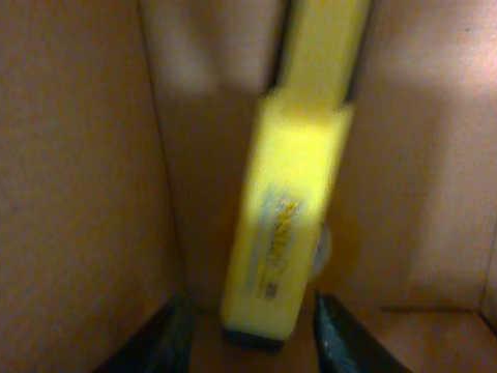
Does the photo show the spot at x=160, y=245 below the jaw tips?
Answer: no
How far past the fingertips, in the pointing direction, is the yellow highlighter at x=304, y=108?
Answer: 0.013 m
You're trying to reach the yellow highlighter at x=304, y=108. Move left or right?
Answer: right
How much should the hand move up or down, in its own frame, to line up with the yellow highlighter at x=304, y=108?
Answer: 0.054 m up
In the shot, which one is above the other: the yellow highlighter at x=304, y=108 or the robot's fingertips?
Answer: the yellow highlighter at x=304, y=108
